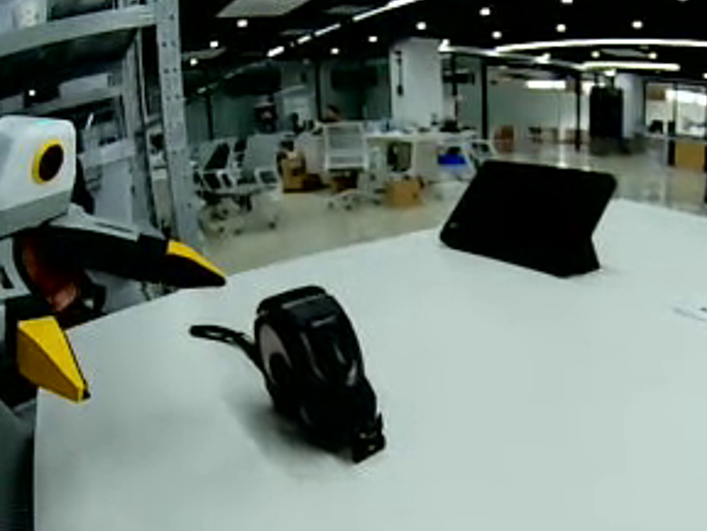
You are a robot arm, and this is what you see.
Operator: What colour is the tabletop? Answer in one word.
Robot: White
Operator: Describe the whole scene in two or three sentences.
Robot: A table in a large indoor workspace holds a tape measure with a wrist strap and, farther back, a dark tablet-like object propped up on a stand. Part of a robotic gripper with yellow tips reaches in from the left, beside a metal shelving rack. Behind the table are office chairs, desks and cardboard boxes under a dark ceiling with bright lights.
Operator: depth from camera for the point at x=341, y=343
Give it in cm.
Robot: 29.2 cm.
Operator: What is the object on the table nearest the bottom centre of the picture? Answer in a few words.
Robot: A tape measure with a strap
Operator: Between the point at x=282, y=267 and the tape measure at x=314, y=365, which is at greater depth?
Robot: The point at x=282, y=267.
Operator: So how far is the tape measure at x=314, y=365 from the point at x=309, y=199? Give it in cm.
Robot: 461.4 cm.
